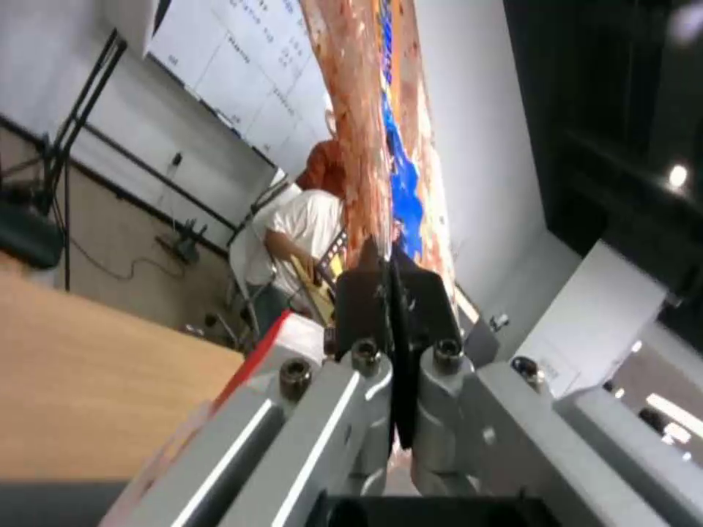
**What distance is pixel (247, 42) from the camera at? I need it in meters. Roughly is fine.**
2.51 meters

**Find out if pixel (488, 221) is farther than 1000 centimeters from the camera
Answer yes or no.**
No

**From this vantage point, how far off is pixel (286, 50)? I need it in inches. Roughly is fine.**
106 inches

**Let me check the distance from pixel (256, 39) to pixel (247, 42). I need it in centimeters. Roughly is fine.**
7 centimeters

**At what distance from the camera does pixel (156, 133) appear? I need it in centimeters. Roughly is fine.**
259 centimeters

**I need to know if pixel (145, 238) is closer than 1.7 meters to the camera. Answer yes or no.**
No

